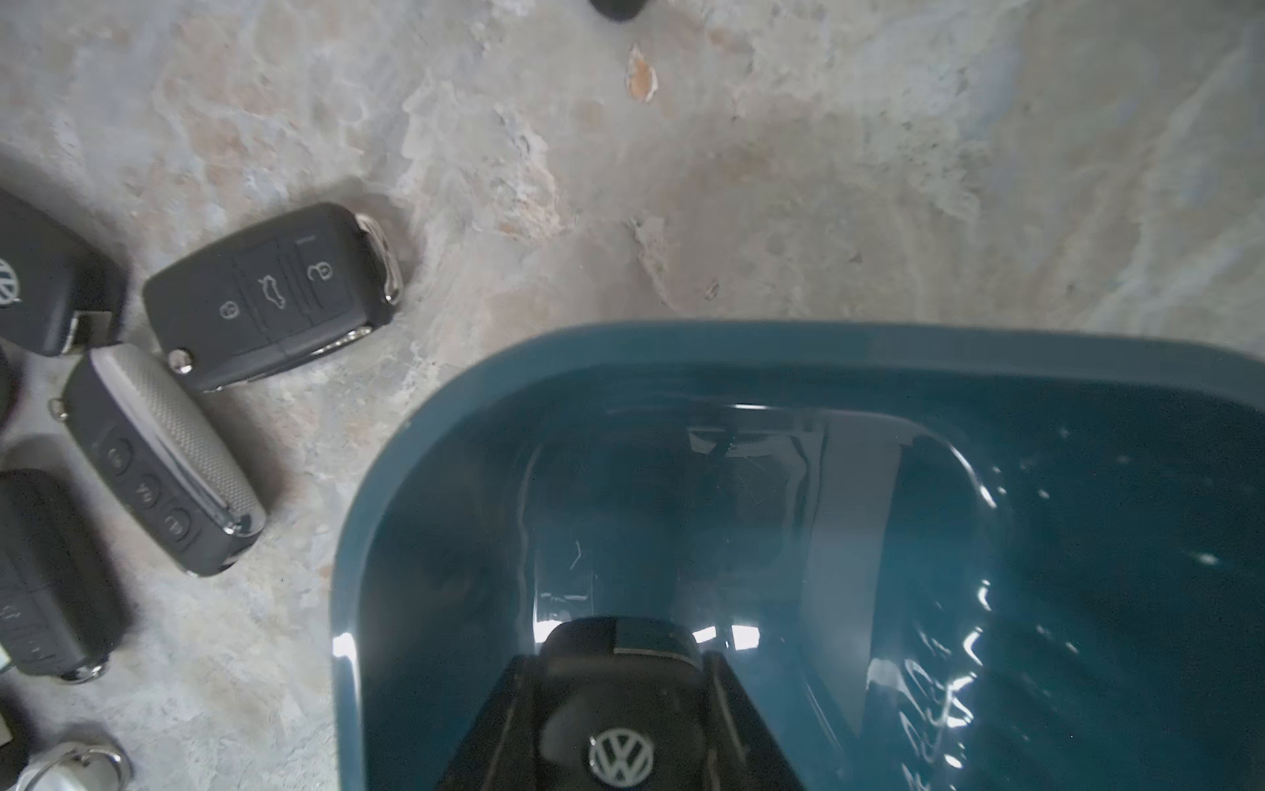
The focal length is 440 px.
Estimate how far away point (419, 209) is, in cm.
13.1
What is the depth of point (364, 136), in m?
0.129
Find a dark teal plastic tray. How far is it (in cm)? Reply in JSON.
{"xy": [968, 515], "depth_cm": 12.3}
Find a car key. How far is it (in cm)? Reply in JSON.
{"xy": [292, 287], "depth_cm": 11.8}
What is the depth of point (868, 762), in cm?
13.9
